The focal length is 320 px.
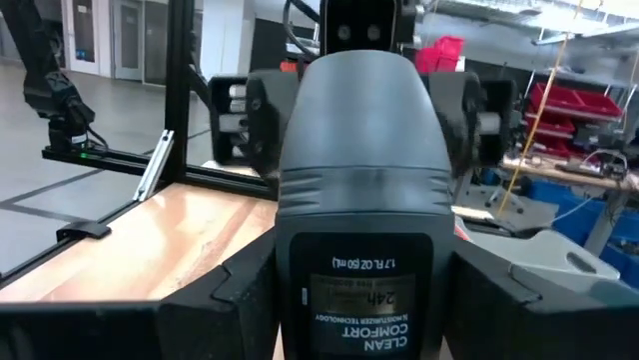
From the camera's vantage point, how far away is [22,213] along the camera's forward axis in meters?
1.894

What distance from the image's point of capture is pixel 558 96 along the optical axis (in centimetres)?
369.3

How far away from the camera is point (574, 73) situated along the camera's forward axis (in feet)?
13.015

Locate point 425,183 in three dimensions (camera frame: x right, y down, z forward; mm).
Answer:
(25, 1, 77)

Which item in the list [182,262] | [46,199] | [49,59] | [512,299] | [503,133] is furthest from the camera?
[46,199]

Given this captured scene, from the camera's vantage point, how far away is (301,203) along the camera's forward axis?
78 millimetres

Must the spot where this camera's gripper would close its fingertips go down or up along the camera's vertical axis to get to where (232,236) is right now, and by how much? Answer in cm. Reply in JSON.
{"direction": "down", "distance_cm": 6.8}

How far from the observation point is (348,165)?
0.248 feet

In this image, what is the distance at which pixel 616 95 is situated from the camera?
3.976 metres

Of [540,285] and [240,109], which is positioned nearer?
[540,285]

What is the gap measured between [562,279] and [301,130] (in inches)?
18.73

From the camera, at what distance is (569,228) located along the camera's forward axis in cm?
279.1

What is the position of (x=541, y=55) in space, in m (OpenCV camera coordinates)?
(2.955, -1.688, 4.289)

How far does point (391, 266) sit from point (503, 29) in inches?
210.44

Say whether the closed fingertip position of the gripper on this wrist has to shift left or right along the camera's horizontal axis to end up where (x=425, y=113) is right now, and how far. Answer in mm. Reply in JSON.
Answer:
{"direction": "right", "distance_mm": 17}

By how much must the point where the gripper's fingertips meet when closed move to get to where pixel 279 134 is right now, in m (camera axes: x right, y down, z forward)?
(-0.035, -0.045, 0.073)

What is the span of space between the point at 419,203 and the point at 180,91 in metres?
0.633

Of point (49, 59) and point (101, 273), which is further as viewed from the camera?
point (49, 59)

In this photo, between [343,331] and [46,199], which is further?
[46,199]

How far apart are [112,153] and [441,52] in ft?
6.450

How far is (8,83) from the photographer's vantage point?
4.298m

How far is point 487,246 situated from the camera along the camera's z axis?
1.740ft

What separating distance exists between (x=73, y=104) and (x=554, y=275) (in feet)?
2.881

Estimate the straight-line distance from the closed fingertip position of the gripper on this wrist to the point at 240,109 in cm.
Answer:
13.2

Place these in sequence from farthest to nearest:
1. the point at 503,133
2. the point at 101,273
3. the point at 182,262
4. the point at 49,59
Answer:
the point at 49,59 → the point at 182,262 → the point at 101,273 → the point at 503,133

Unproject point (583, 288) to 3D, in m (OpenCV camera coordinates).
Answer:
(0.339, 0.139, 0.413)
